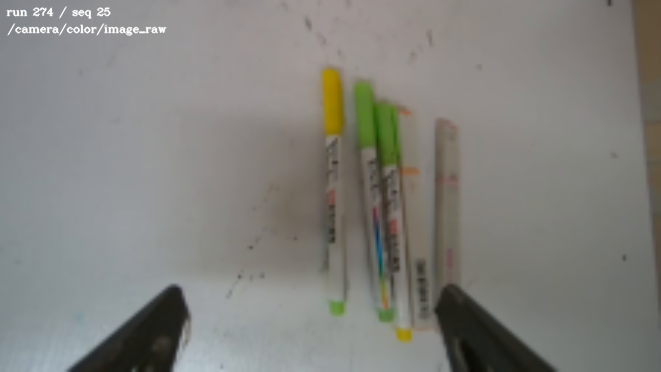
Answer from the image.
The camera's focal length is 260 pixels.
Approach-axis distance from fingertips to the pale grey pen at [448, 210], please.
80 millimetres
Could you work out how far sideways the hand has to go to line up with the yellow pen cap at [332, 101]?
right: 16 millimetres
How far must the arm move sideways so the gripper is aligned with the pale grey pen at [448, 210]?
right: 96 millimetres
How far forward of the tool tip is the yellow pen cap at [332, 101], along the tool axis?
102 millimetres
